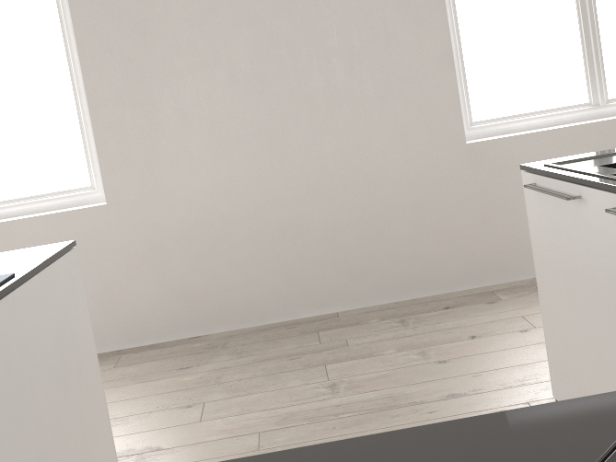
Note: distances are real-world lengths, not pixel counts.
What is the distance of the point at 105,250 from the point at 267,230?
3.00ft

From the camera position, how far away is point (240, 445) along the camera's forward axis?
304 cm

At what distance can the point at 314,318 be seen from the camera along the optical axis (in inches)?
181

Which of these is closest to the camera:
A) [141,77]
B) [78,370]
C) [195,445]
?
[78,370]

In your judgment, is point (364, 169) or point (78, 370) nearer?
point (78, 370)

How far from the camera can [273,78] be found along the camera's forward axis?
14.7 ft

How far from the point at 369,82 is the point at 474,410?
6.97ft

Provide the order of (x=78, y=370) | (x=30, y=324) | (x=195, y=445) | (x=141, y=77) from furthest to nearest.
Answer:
(x=141, y=77) > (x=195, y=445) > (x=78, y=370) > (x=30, y=324)

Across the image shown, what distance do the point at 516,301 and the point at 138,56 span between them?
2.42 metres

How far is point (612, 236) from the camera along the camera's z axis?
6.53 feet

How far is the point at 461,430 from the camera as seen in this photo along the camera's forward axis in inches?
29.1

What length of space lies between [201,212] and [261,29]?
1069 mm

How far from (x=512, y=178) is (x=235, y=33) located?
1763mm

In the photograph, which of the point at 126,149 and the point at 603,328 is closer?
the point at 603,328

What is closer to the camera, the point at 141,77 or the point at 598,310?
the point at 598,310

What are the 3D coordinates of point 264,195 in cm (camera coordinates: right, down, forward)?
(-24, -20, 458)

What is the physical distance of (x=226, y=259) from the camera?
182 inches

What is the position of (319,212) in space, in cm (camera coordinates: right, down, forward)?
(7, -11, 460)

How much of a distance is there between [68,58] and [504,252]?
8.95 ft

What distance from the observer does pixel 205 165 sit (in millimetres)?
4535

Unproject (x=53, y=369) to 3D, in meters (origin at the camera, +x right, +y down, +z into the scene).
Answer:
(-0.68, 0.37, 2.19)

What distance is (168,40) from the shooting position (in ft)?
14.5

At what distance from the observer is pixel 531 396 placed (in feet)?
9.99
